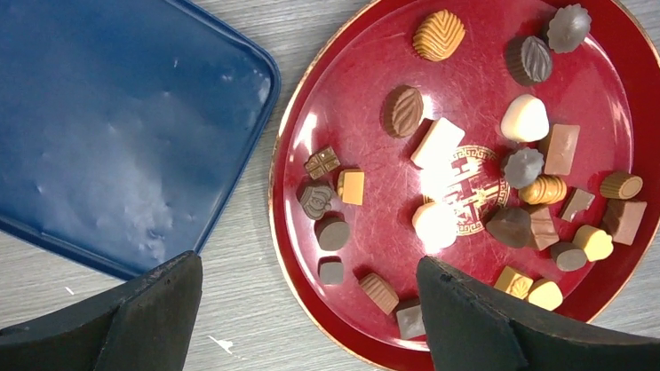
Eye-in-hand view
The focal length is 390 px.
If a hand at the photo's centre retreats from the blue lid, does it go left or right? Right
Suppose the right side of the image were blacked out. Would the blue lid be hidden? No
